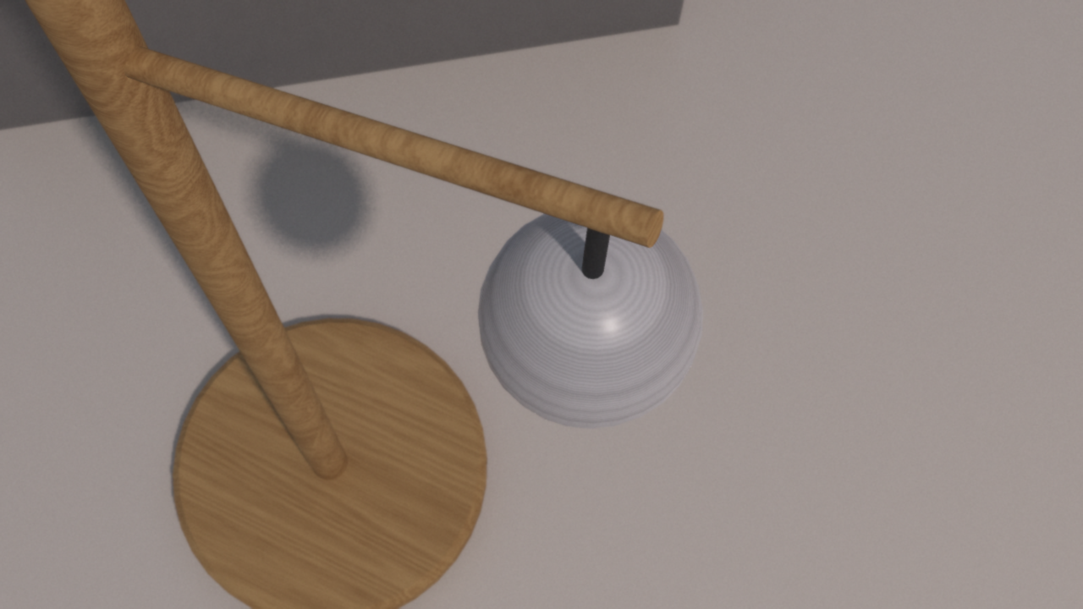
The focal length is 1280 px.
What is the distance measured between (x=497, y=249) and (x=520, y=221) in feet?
0.053

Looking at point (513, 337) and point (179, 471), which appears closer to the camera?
point (513, 337)

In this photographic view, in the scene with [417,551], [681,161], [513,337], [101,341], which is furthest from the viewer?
[681,161]

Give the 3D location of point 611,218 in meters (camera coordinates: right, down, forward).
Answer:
(0.010, -0.012, 0.175)

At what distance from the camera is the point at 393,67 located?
1.792 ft

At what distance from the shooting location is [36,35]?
1.572 feet

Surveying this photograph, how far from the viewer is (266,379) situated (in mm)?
355

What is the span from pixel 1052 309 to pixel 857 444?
0.333 feet

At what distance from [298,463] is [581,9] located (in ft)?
0.721

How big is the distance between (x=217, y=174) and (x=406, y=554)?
0.181m

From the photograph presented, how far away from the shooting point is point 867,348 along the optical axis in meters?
0.506

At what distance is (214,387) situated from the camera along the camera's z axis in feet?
1.576

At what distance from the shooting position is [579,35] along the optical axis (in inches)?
21.69

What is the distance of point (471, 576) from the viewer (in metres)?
0.471

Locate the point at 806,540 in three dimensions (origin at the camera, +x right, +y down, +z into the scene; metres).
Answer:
(0.099, 0.089, 0.478)

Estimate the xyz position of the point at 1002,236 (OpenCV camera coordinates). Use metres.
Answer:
(0.190, -0.028, 0.525)

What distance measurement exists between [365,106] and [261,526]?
0.605 ft

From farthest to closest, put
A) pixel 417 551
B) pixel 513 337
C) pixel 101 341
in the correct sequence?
1. pixel 101 341
2. pixel 417 551
3. pixel 513 337

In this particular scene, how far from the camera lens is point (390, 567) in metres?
0.458

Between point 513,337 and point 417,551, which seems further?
point 417,551

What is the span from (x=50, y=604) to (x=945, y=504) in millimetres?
334

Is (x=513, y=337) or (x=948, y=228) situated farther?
(x=948, y=228)

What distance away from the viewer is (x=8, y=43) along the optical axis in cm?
48.0
